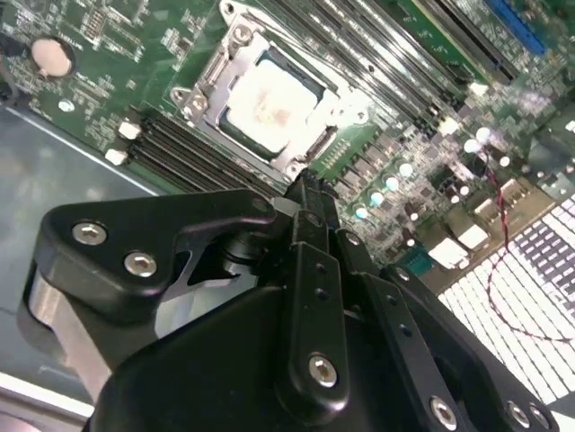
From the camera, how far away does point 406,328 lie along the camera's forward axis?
8.4 cm

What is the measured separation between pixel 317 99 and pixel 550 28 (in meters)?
0.13

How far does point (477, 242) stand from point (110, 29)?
254 millimetres

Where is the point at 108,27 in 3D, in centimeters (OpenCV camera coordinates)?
(-9.7, -10.2, 19.2)

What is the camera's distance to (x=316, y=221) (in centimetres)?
12.1

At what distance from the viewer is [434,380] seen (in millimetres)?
71

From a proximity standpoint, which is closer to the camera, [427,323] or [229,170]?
[427,323]

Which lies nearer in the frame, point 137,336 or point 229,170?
point 137,336

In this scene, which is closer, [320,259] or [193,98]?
[320,259]

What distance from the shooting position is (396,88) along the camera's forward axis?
0.21 m

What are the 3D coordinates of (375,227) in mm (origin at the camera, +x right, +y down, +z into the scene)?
(65, 9, 259)

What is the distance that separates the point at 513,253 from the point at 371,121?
0.12m

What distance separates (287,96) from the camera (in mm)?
203

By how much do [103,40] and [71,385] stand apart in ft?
0.57

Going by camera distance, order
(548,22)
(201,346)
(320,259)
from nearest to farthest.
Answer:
(201,346) < (320,259) < (548,22)

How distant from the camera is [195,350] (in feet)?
0.20

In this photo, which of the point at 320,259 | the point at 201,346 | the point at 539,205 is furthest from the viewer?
the point at 539,205

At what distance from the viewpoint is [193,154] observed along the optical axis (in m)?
0.23

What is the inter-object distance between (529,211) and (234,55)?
0.20m

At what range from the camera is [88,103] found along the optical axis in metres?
0.21

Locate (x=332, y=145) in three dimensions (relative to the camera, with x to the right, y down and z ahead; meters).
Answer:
(0.030, -0.044, 0.227)

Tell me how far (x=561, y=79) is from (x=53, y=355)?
0.27 metres

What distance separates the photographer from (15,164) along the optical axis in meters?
0.18
